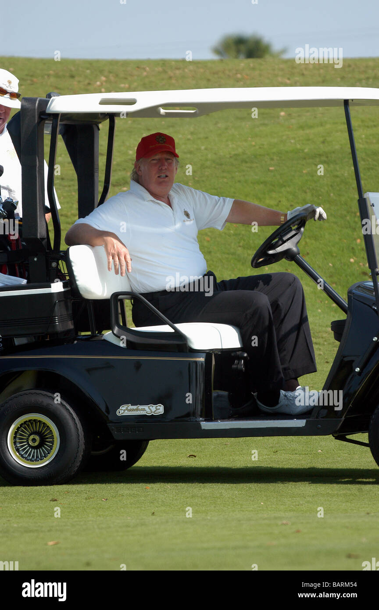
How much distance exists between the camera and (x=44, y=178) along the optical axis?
878cm

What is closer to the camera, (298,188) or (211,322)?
(211,322)

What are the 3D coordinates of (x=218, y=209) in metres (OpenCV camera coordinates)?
(0.18, -0.57, 10.05)

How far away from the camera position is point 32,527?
676 centimetres

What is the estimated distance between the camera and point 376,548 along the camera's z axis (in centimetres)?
571

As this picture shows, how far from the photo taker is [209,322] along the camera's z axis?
28.8ft

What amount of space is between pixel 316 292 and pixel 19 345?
711 inches

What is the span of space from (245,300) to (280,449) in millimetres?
2544

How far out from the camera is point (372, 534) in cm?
605

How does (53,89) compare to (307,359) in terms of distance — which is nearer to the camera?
(307,359)

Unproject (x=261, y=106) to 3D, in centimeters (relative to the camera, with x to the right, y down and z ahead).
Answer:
(37, -103, 865)

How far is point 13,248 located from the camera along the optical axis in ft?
30.8

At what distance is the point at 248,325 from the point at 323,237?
2320 cm

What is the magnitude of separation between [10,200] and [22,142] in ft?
1.95

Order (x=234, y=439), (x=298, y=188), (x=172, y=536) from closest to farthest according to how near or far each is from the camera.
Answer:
1. (x=172, y=536)
2. (x=234, y=439)
3. (x=298, y=188)

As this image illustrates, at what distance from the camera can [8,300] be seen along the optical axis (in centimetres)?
865

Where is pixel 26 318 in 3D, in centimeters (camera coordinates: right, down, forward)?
(-85, 7, 865)

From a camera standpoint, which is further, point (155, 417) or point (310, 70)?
point (310, 70)

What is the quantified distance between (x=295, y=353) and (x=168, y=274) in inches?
32.7

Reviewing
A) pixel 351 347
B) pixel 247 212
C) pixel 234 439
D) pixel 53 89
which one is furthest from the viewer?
pixel 53 89

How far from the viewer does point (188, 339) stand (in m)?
8.35

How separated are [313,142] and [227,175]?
4.98m

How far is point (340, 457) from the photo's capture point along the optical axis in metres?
10.1
